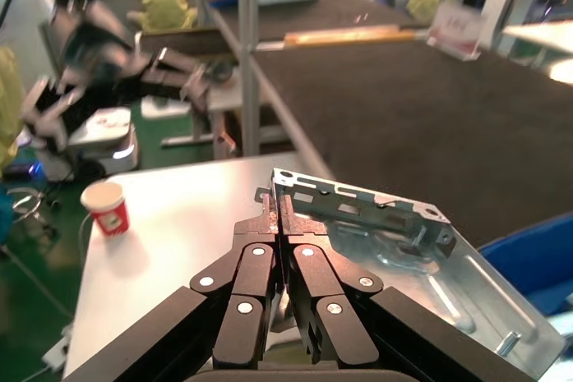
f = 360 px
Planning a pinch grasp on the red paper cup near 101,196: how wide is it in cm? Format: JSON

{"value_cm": 6.4}

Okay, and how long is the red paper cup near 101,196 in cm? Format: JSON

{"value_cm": 10.4}

